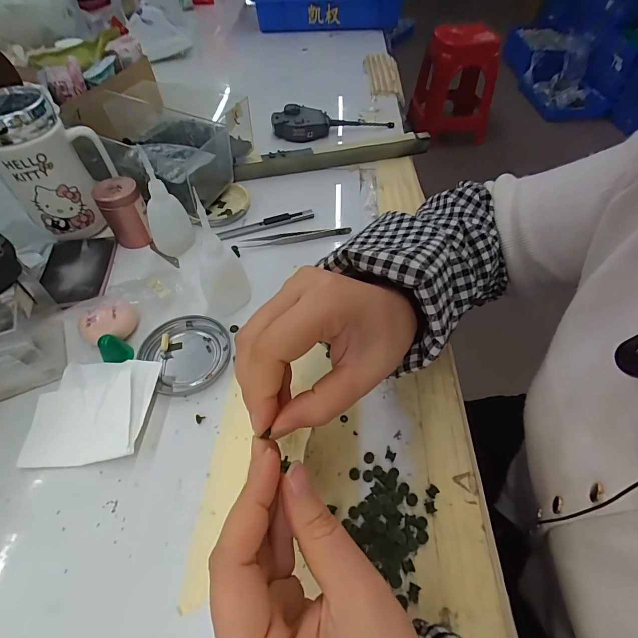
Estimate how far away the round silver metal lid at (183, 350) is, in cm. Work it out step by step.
Opposite edges: (137, 355), (231, 355)
True size ≈ 8.5 cm
Size in the image = 231 - 137 = 94 px
Focal length ≈ 360 px
Depth = focal length * true size / size in the image = 360 * 8.5 / 94 = 32.6 cm
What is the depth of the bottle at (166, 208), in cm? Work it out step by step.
Opposite edges: (139, 145), (177, 257)
True size ≈ 12.2 cm
Size in the image = sqrt((177 - 139)^2 + (257 - 145)^2) = 118 px
Depth = focal length * true size / size in the image = 360 * 12.2 / 118 = 37.2 cm
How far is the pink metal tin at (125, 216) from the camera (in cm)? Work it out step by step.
Opposite edges: (109, 178), (140, 248)
True size ≈ 8.5 cm
Size in the image = sqrt((140 - 109)^2 + (248 - 178)^2) = 77 px
Depth = focal length * true size / size in the image = 360 * 8.5 / 77 = 39.7 cm
